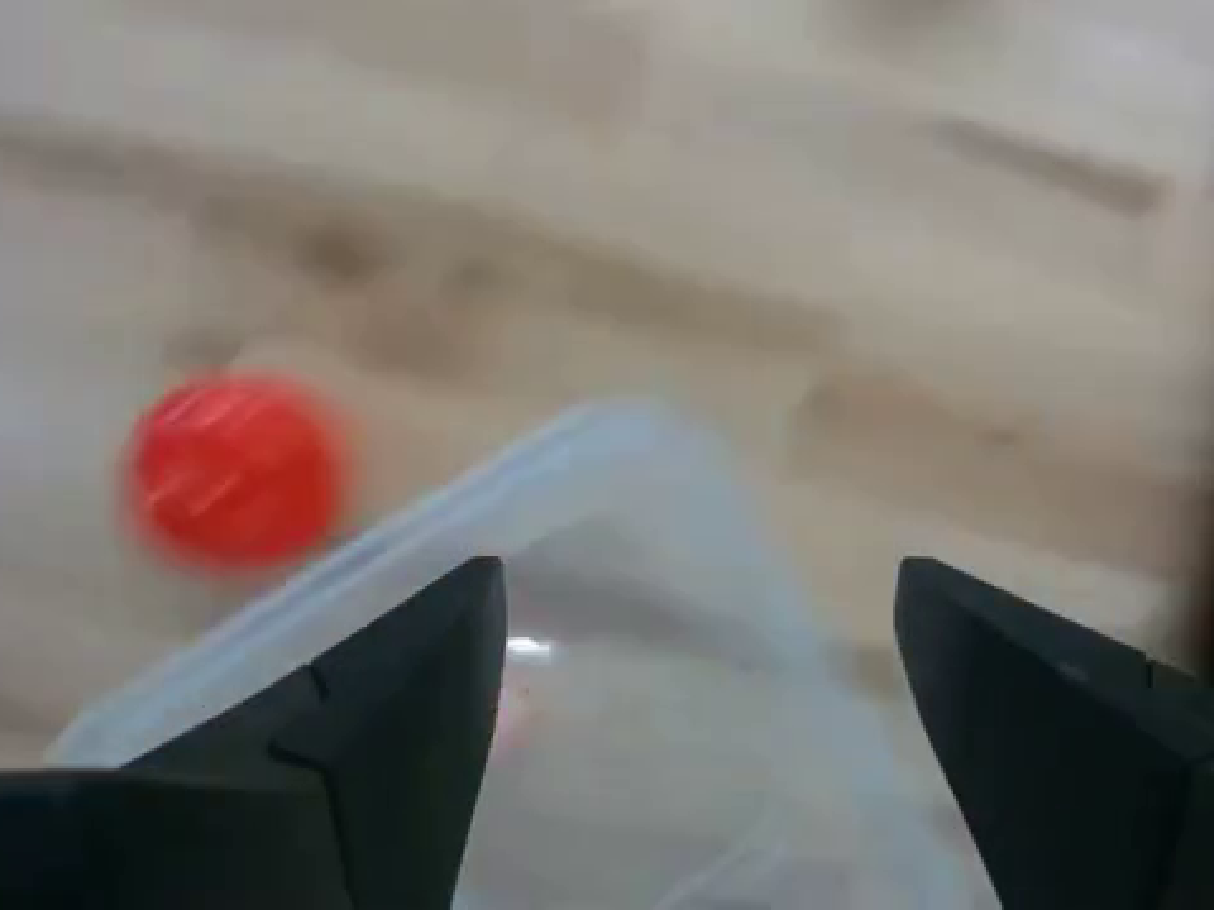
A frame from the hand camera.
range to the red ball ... 24.7cm
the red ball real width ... 6.2cm
